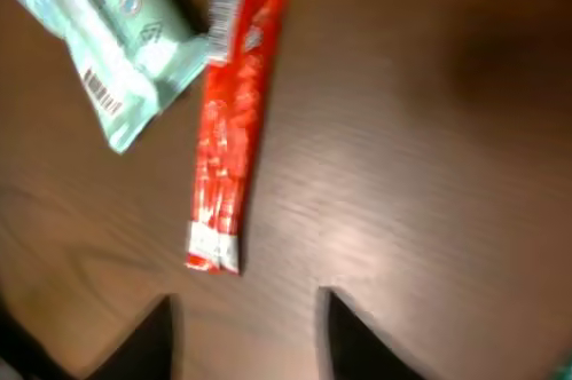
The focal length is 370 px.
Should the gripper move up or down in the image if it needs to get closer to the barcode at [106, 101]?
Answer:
Up
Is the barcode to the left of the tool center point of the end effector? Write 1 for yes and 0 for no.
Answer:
1
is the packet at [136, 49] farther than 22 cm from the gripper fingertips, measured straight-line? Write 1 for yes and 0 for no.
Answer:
0
